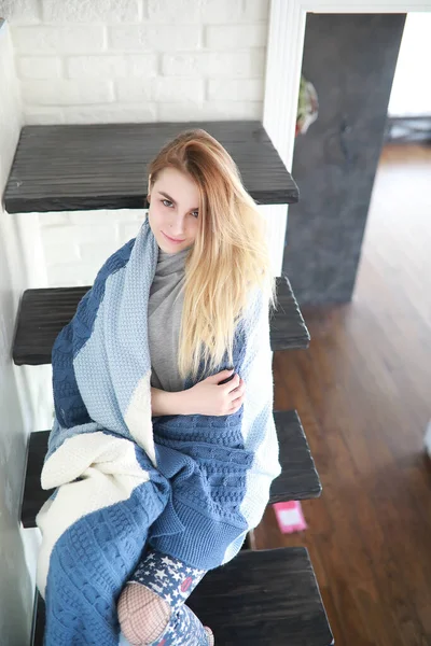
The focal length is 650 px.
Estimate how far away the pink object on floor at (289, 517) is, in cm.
220.1
